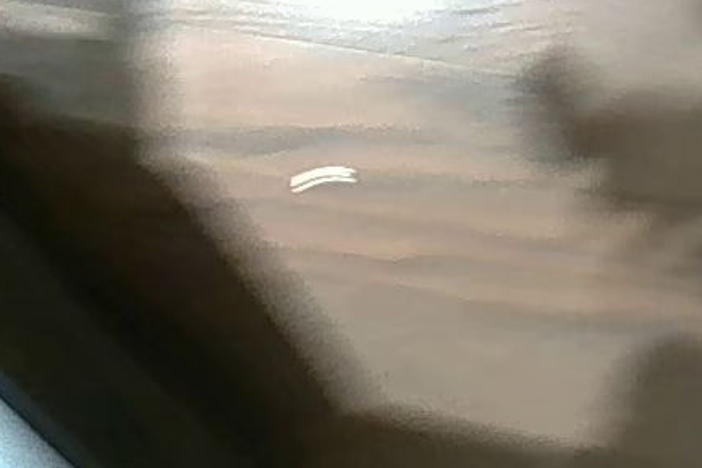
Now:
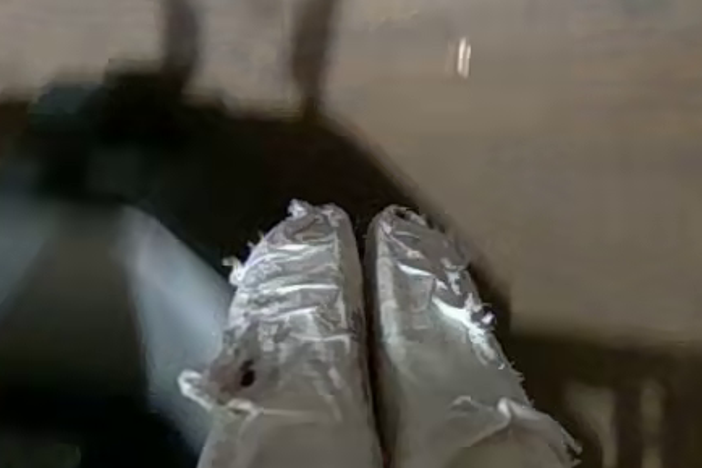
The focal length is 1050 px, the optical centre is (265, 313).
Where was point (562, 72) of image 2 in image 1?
[423, 212]
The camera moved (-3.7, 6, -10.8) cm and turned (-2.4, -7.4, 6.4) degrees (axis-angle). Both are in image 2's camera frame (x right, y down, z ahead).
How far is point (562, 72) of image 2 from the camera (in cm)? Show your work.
Match in image 1: (423, 212)
Lens distortion: small
Without the rotation = (423, 212) rotated by (2.4, 7.4, -6.4) degrees = (551, 139)
Shift in y = 139 - 72 = 67 px
Pixels from centre = 139 - 313 = -174 px
Depth = (focal length × move down - pixels from centre × move ahead) / shift = (1050 × 6 - (-174) × (-10.8)) / 67 = (6300 - 1879.2) / 67 = 4420.8 / 67 = 66.0 cm
